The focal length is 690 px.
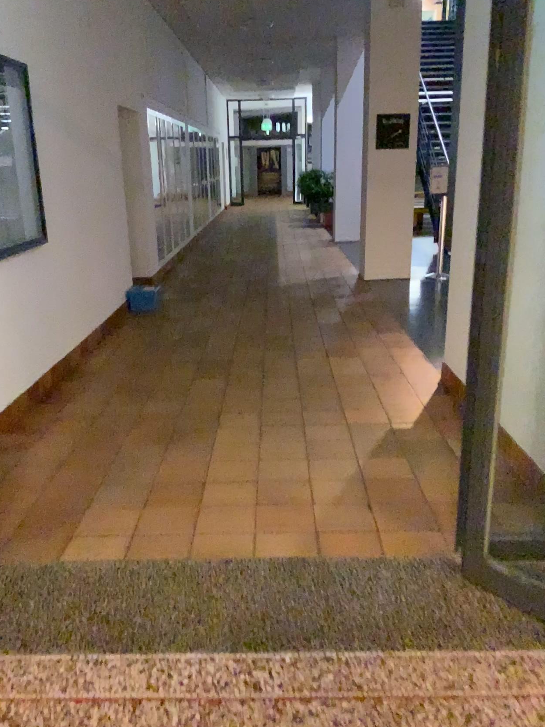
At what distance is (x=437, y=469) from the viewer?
11.0 feet

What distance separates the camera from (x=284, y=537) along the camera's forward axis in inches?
108

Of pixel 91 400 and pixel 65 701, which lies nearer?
pixel 65 701

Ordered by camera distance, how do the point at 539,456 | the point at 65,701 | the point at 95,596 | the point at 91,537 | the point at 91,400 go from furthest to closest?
1. the point at 91,400
2. the point at 539,456
3. the point at 91,537
4. the point at 95,596
5. the point at 65,701

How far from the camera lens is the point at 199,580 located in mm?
2477

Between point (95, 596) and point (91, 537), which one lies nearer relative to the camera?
point (95, 596)

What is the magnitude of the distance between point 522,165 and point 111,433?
2.49 m

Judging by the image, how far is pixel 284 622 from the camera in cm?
226

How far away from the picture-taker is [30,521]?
292 cm

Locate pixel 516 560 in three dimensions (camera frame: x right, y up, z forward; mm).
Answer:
(869, -704, 2483)

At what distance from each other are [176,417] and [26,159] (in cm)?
196

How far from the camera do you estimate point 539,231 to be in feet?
10.3

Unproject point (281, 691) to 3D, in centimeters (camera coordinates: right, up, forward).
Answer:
(2, -93, 196)

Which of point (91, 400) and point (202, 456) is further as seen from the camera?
point (91, 400)

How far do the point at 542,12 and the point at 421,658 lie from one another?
2535 mm

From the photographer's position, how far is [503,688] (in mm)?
1964

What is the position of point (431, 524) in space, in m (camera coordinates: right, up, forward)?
(0.65, -0.66, 2.84)

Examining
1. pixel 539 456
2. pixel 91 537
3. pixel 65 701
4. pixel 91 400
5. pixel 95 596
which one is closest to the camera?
pixel 65 701

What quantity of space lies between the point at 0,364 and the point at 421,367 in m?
2.78

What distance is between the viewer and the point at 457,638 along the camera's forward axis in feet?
7.10

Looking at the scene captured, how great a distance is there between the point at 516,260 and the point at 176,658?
2263 millimetres

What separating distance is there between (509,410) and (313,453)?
38.6 inches

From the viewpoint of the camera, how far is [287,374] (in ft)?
15.9
